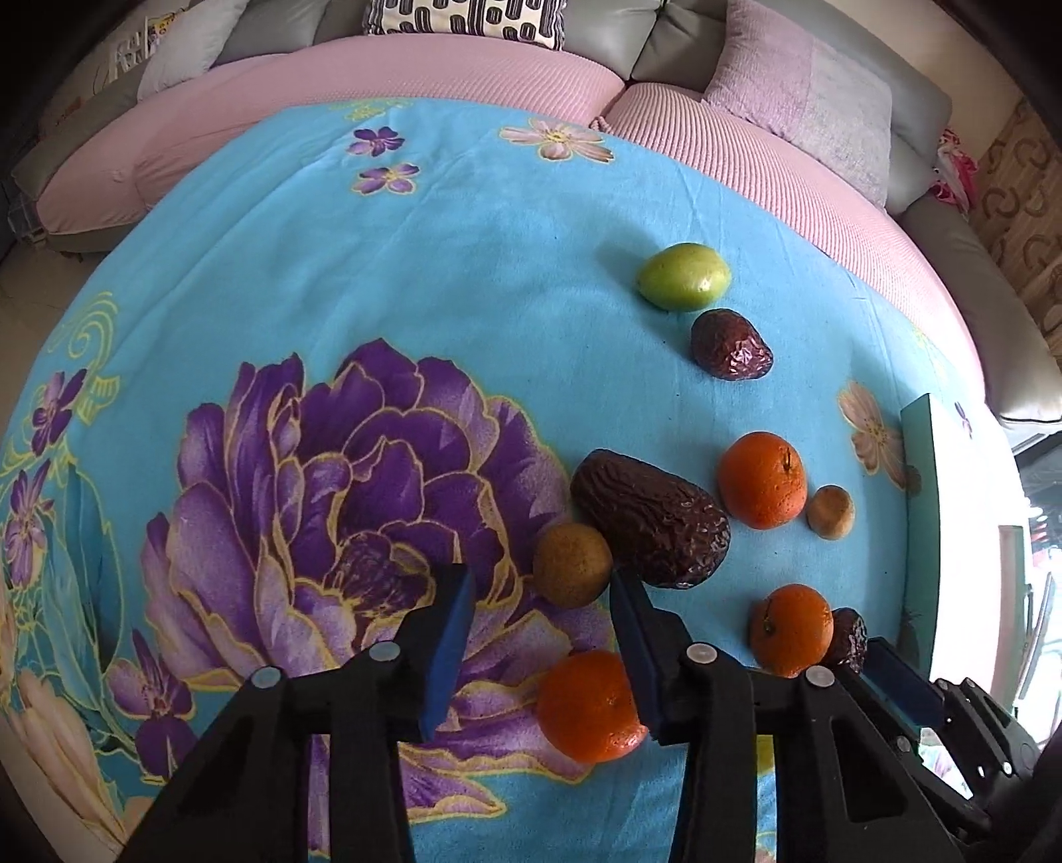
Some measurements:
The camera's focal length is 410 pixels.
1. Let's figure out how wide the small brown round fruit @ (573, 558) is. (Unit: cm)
2.4 centimetres
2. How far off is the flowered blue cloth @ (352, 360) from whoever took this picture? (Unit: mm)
142 millimetres
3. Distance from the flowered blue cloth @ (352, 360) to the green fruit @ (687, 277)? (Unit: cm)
15.6 centimetres
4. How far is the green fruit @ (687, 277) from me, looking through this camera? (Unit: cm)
17.2 centimetres
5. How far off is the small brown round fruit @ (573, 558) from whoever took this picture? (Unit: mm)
119 millimetres
